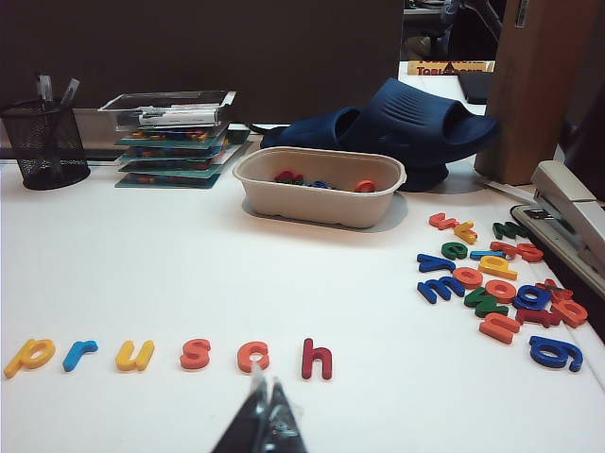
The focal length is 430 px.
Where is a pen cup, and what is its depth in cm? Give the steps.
Location: (43, 132)
Edge pixels: (32, 100), (57, 187)
Size in the image = sqrt((57 - 32)^2 + (187 - 100)^2) = 91 px
Physical size: about 12.5 cm
Distance from the camera = focal length * physical size / size in the image = 430 * 12.5 / 91 = 59.1 cm
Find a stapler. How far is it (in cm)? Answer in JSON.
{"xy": [563, 221], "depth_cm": 41.2}
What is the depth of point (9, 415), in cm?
26.5
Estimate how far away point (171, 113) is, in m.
0.608
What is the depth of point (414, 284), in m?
0.372
